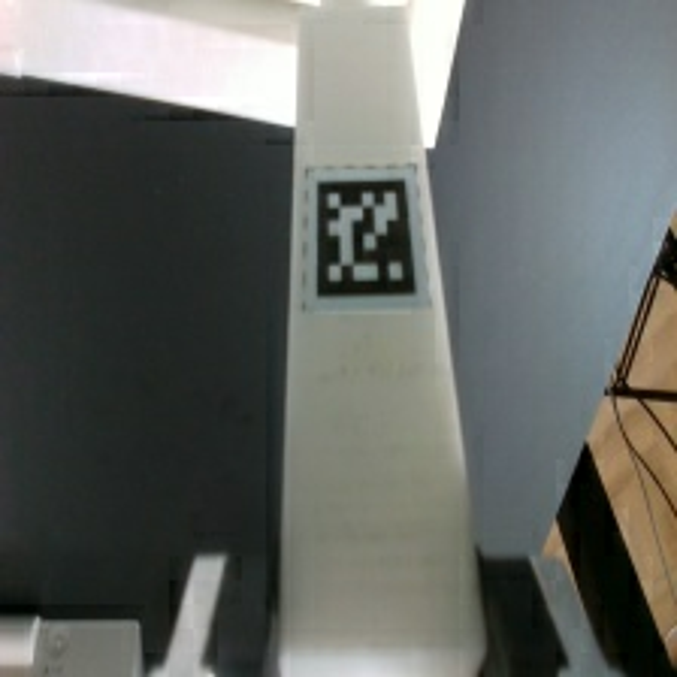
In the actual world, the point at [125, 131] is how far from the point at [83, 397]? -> From the point at [125, 131] to the point at [83, 397] it is 0.109 m.
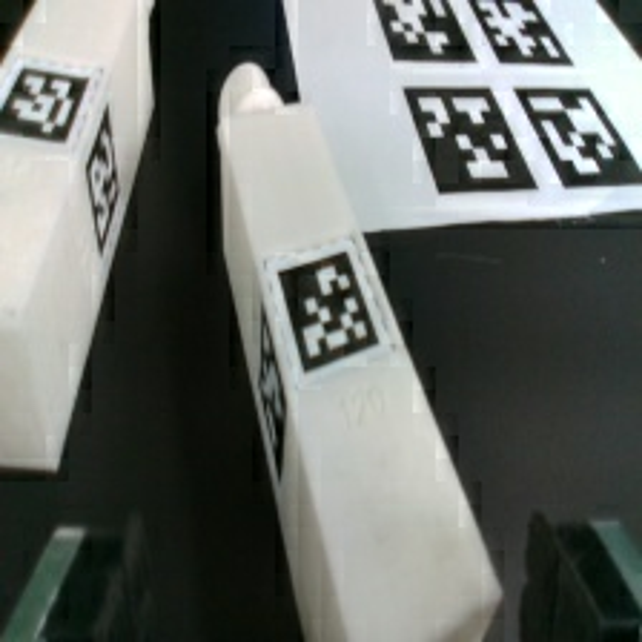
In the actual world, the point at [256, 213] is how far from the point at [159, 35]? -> From the point at [256, 213] to the point at [159, 35] it is 0.130 m.
